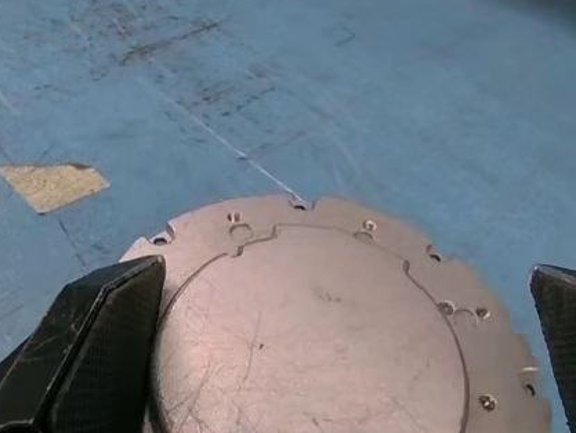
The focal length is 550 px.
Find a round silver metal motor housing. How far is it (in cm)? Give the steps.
Location: (348, 403)
Edge pixels: (152, 373), (534, 375)
Apparent span = sqrt((534 - 152)^2 + (375 - 373)^2) = 382 px
Real span: about 6.3 cm
Depth = focal length * real span / apparent span = 550 * 6.3 / 382 = 9.1 cm
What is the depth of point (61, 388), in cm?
6.3
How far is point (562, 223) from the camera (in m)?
0.195
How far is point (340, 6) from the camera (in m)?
0.286
